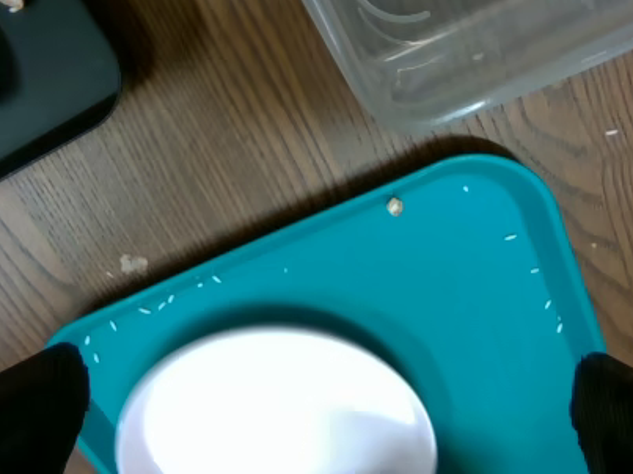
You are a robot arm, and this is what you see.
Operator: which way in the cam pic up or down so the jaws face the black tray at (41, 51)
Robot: Up.
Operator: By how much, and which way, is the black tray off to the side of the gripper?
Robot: 13.7 cm left.
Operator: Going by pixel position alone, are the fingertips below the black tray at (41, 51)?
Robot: Yes.
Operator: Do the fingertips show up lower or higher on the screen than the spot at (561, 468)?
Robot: Higher.
